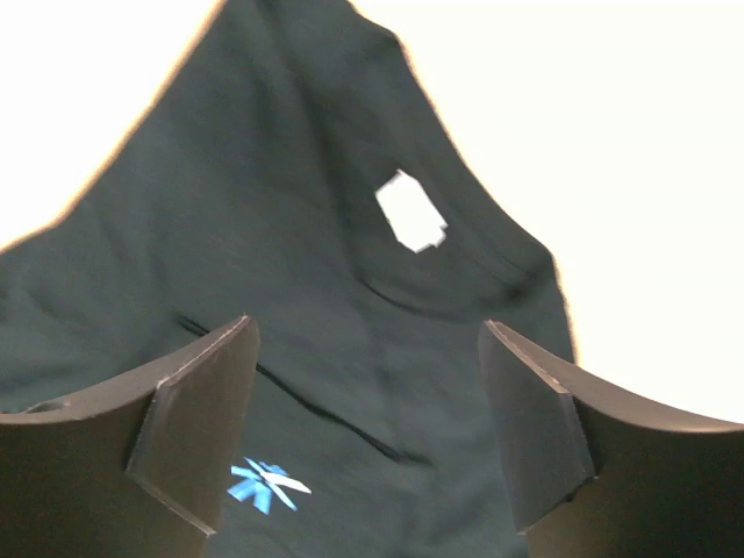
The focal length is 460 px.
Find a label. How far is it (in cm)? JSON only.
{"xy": [409, 212], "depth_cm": 23.8}
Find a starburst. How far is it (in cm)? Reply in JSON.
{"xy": [266, 481], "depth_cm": 29.4}
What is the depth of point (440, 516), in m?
0.291
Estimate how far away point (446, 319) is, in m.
0.252
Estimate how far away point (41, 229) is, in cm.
25.9
